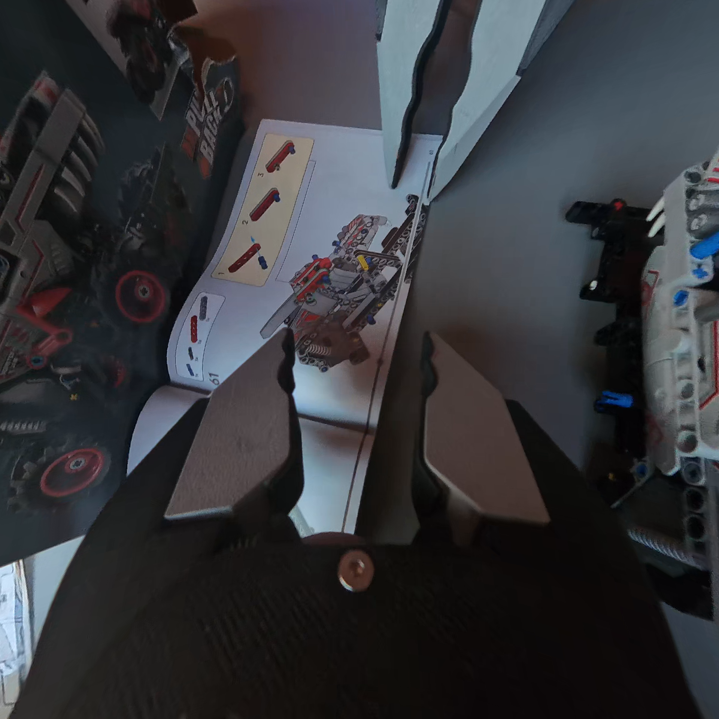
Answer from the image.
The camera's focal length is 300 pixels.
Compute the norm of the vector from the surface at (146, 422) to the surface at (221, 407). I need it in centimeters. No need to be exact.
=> approx. 11 centimeters
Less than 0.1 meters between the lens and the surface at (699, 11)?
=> nope
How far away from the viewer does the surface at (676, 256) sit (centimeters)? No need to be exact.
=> approx. 11 centimeters
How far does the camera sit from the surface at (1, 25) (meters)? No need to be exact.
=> approx. 0.09 meters
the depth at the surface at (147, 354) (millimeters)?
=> approx. 163 millimeters
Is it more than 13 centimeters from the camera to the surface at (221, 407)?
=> nope
